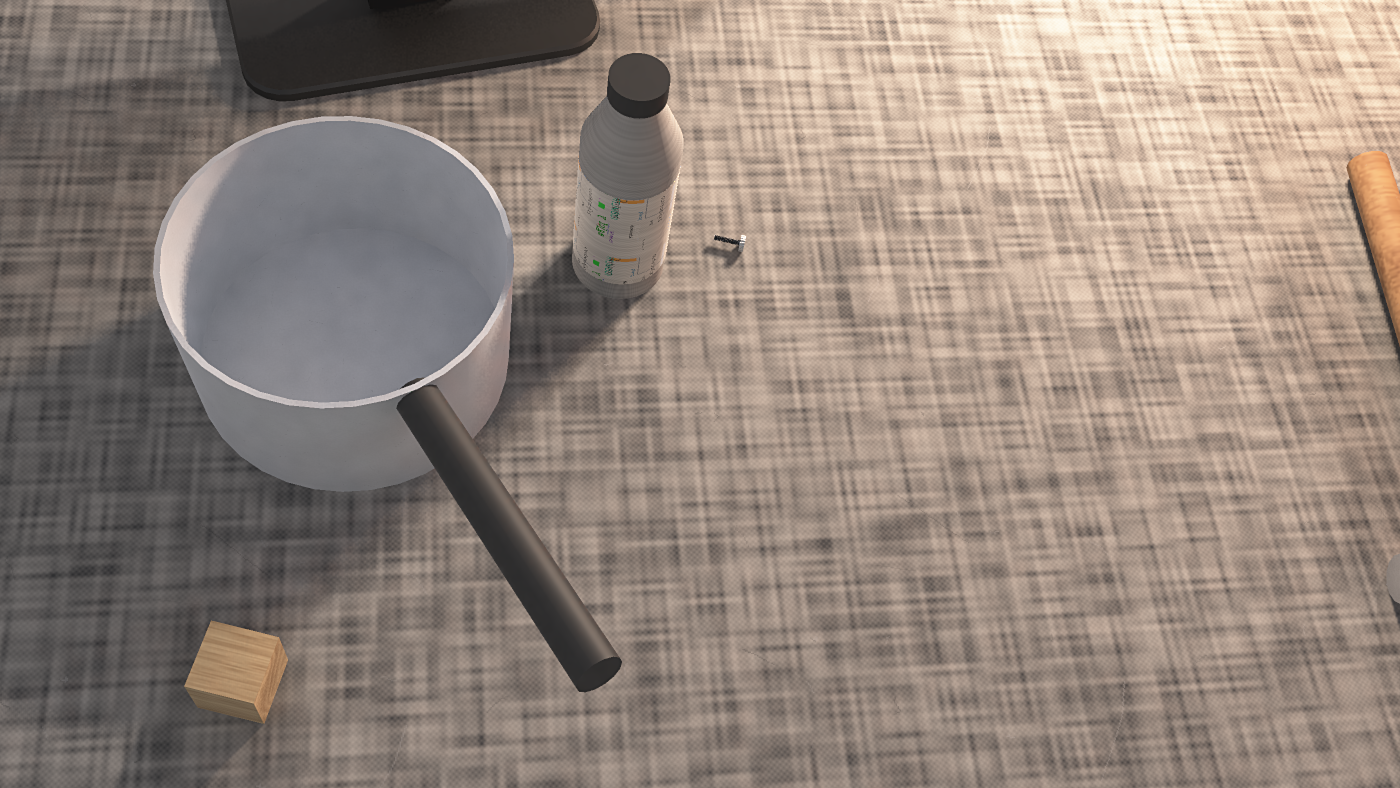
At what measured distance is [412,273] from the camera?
80.8 cm

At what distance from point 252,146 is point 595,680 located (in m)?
0.332

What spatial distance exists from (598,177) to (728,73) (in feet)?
0.698

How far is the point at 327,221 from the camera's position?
0.808 meters

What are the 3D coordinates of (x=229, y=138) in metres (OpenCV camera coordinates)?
(-0.273, -0.148, 0.843)

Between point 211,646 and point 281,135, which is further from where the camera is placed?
point 281,135

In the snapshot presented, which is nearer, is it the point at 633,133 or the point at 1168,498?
the point at 633,133

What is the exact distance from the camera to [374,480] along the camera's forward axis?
29.05 inches

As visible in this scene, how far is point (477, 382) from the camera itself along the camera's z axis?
0.719 metres

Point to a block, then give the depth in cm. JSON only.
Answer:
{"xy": [237, 672], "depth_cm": 66.1}

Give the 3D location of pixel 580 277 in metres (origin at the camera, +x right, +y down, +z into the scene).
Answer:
(-0.068, -0.066, 0.820)

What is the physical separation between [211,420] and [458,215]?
16.7 cm

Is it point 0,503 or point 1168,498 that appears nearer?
point 0,503

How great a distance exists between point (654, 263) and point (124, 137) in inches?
12.47

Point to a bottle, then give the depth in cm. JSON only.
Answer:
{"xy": [627, 181], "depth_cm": 72.6}

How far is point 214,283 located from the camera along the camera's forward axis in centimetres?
77.3

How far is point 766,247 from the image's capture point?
0.849 meters

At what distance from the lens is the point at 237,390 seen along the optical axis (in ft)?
2.174

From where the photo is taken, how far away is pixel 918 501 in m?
0.780
